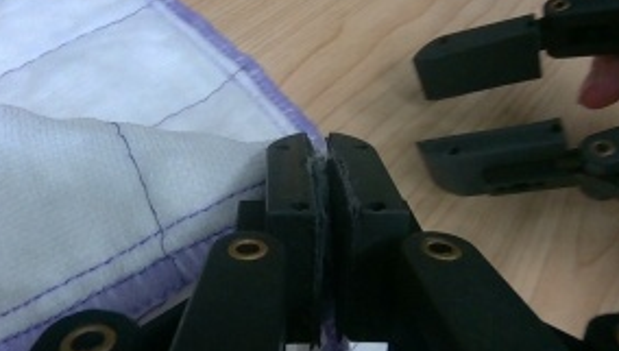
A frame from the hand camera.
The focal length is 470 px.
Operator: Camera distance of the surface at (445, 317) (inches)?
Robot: I'd say 2.3 inches.
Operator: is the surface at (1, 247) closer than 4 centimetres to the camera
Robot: no
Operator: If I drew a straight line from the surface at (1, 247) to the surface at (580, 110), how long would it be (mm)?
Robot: Best guess: 234 millimetres.
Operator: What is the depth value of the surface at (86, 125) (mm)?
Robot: The depth is 117 millimetres.
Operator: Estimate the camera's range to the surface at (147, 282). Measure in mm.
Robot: Depth: 117 millimetres.
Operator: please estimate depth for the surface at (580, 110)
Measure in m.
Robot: The surface at (580, 110) sits about 0.225 metres away.
